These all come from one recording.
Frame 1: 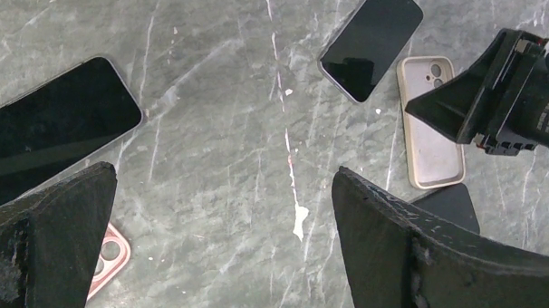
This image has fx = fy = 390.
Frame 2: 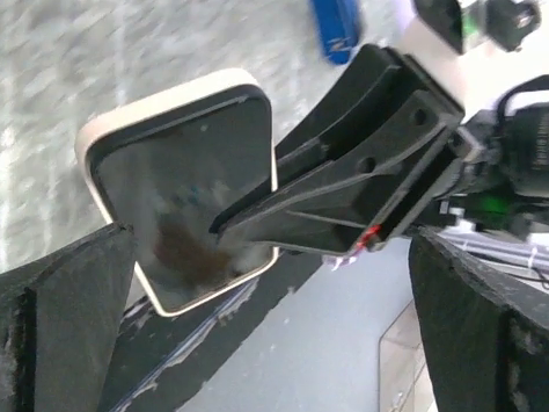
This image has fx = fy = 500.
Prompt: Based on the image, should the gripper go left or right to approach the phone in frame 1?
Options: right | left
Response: left

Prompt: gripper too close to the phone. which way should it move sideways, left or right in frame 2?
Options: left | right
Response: right

